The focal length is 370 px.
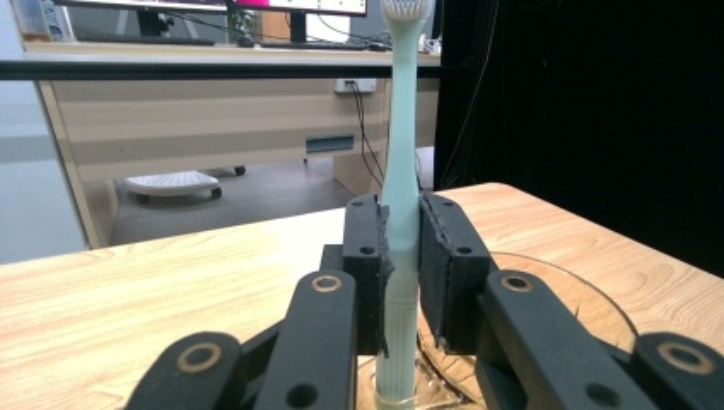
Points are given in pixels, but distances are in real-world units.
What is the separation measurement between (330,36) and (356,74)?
2.559 ft

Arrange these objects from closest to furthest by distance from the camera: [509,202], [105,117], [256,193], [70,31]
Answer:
[509,202], [105,117], [70,31], [256,193]

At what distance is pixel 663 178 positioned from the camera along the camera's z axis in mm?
1024

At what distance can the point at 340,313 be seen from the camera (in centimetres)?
6.4

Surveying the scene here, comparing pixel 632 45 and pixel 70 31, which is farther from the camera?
pixel 70 31

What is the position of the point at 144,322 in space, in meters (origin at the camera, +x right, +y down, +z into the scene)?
(-0.156, 0.083, 0.263)

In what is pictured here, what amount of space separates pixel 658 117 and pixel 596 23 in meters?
0.349

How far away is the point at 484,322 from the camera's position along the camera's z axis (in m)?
0.077

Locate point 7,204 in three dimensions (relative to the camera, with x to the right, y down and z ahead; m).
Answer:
(-1.102, -0.003, 1.143)

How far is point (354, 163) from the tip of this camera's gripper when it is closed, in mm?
1905

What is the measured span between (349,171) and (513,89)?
979 mm

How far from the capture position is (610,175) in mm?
1151

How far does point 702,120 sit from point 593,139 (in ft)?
0.914

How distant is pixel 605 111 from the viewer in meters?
1.142

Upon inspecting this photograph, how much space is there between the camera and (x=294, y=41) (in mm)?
1713

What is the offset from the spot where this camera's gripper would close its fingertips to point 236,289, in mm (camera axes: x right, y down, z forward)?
(-112, 61, 187)

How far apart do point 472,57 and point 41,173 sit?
58.20 inches

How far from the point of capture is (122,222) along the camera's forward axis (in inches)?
65.47

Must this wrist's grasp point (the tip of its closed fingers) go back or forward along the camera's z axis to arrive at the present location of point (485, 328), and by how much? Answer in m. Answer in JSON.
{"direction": "back", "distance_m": 0.038}

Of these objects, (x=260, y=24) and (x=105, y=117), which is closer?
(x=105, y=117)

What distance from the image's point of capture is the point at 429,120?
5.202 feet

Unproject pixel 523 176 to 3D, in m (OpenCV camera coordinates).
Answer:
(0.636, -0.112, 1.460)

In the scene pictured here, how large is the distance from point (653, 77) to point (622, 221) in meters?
0.420

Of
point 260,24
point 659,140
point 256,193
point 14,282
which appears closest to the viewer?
point 14,282

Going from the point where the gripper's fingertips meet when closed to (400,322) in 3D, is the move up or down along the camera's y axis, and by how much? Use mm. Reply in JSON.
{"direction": "down", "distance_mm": 24}

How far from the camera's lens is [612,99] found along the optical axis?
1.121 metres

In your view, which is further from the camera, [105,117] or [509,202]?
[105,117]
